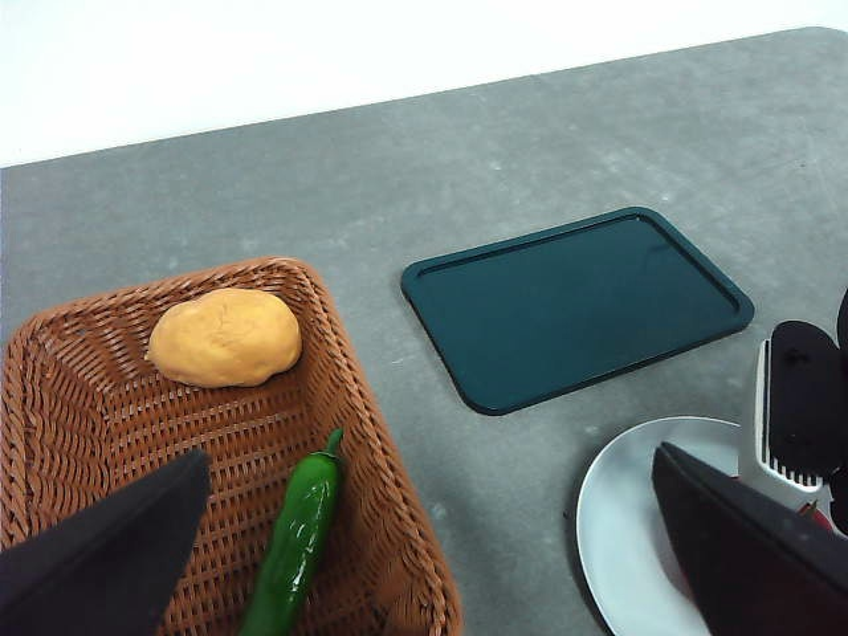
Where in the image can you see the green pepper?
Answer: column 300, row 537
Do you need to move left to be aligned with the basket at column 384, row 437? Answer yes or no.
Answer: yes
